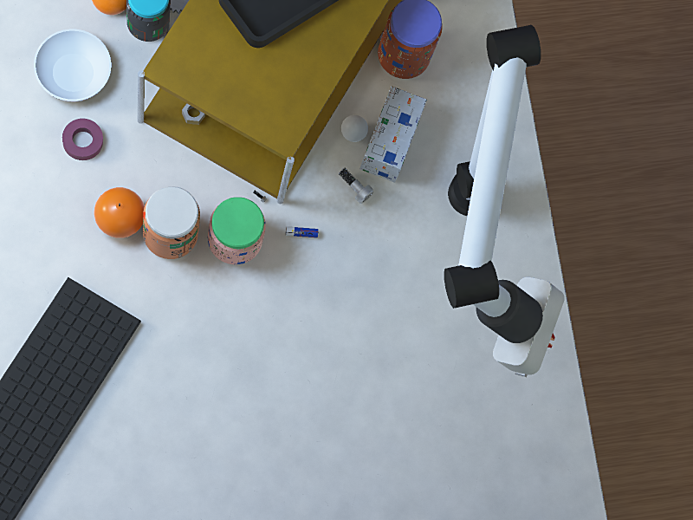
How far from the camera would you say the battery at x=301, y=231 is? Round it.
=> 2.9 metres
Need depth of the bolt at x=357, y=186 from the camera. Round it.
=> 3.0 metres
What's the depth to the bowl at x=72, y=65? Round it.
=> 3.0 metres
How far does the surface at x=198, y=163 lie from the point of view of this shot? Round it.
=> 3.0 metres
